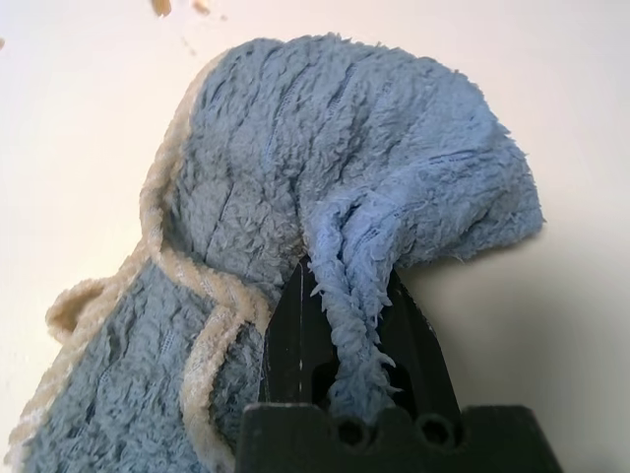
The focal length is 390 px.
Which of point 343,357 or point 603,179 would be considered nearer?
point 343,357

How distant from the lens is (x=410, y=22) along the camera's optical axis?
0.147m

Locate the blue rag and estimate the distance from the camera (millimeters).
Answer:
[413, 127], 100 millimeters

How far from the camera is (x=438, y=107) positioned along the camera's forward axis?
100 mm

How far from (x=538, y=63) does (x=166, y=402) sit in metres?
0.158

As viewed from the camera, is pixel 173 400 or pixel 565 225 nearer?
pixel 173 400

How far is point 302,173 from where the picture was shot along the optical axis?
10.1 cm

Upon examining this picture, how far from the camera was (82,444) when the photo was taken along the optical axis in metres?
0.083

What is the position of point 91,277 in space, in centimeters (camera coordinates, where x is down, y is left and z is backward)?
(1.3, 7.1, -12.5)

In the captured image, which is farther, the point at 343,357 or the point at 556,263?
the point at 556,263

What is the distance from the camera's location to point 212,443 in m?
0.081

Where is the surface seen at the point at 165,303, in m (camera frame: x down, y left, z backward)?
(0.016, 0.035, -0.094)

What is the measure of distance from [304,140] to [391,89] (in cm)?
2.6

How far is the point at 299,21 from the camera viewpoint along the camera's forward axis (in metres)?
0.153

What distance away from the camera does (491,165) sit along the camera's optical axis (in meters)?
0.097

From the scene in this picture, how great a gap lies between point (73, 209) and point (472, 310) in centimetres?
13.8

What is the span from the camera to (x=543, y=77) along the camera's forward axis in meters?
0.135
